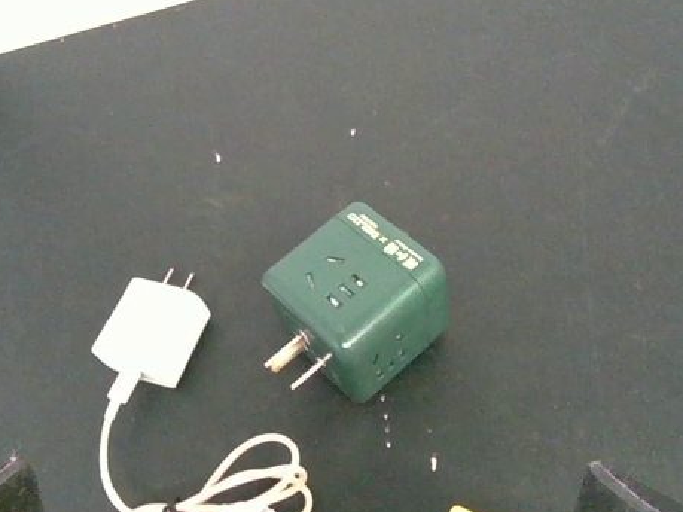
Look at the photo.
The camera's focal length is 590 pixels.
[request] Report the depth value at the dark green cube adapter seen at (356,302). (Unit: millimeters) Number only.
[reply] 225
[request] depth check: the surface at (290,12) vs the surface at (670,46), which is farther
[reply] surface at (290,12)
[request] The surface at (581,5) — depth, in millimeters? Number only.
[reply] 397
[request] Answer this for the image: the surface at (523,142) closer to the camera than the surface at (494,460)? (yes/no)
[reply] no
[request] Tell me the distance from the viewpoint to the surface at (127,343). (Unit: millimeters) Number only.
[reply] 269
